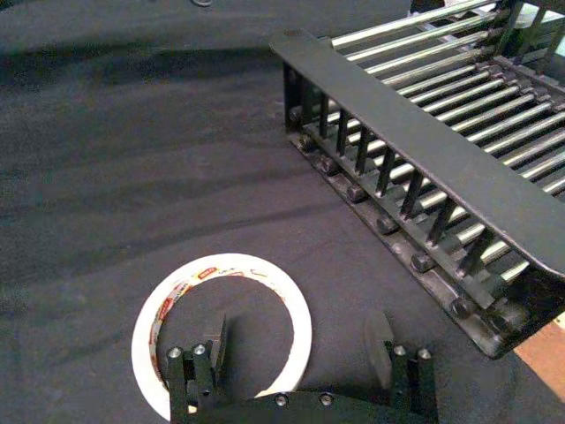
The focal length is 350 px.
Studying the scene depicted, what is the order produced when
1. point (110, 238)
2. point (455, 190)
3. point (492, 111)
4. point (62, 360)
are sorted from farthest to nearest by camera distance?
point (492, 111) > point (110, 238) > point (62, 360) > point (455, 190)

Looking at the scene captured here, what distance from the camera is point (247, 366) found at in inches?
6.83

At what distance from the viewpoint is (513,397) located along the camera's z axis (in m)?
0.159

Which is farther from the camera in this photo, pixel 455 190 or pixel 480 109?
pixel 480 109

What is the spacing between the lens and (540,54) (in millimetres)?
327

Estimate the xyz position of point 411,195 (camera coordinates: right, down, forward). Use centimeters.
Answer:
(6.9, -1.2, 18.8)

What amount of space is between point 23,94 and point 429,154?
1.402 feet

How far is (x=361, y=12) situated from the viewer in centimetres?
48.1

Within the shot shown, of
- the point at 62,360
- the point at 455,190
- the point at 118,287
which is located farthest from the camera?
the point at 118,287

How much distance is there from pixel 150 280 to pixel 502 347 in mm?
192

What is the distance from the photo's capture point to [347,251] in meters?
0.217

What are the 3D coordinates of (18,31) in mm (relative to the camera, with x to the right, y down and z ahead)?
(-388, -271, 503)

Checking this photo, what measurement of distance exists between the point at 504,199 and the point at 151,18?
554 millimetres

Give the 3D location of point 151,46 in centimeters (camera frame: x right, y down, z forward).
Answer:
(-17.1, -21.9, 44.2)

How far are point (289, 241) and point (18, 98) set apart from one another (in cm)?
35.2

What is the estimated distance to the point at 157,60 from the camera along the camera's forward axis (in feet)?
1.353

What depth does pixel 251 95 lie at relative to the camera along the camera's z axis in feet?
1.136

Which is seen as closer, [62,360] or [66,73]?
[62,360]

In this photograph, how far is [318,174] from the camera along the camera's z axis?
10.41 inches

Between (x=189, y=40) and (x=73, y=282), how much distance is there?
359 millimetres

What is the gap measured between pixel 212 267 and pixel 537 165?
24.2 cm

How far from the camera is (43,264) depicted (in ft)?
0.727

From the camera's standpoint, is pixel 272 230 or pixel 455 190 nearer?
pixel 455 190
